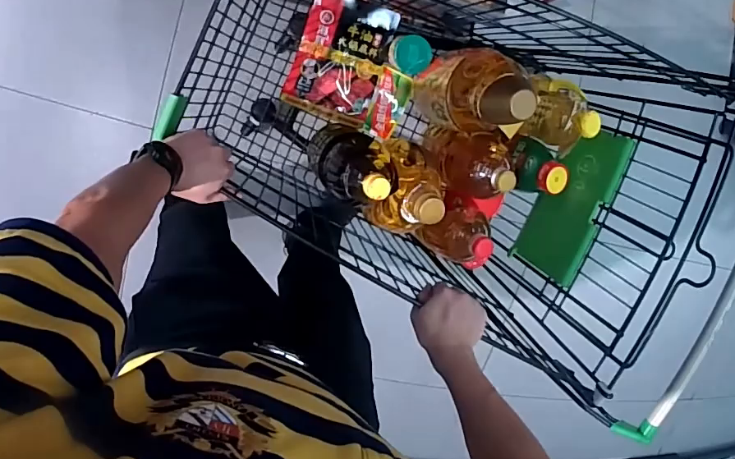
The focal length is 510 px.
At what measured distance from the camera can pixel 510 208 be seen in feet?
3.014

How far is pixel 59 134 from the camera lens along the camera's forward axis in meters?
1.251

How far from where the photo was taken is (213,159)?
59.5 cm

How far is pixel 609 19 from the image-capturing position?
52.97 inches

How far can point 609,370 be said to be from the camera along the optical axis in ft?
2.199

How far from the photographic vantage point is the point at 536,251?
33.53 inches

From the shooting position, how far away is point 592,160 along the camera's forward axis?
789 mm

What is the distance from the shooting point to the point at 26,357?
0.170 m

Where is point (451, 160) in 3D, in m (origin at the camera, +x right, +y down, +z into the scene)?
(0.145, -0.112, 0.853)

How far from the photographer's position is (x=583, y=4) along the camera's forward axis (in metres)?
1.285

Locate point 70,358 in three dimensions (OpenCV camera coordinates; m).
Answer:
(-0.135, 0.068, 0.206)

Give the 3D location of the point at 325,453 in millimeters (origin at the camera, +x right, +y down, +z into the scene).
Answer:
(-17, 121, 253)
